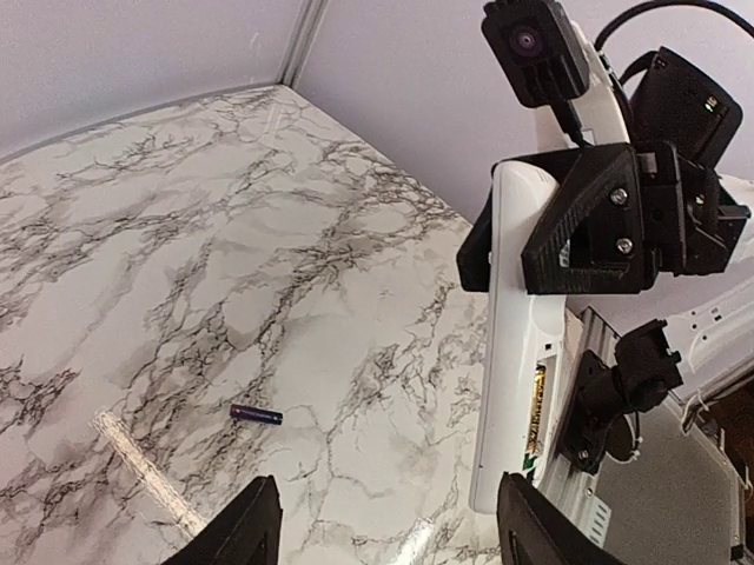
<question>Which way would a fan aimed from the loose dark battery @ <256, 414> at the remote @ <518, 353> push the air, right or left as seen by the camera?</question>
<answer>Right.</answer>
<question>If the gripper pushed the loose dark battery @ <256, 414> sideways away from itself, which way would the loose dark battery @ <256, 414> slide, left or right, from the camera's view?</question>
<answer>Left.</answer>
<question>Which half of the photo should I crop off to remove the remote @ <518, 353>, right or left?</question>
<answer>Right.</answer>
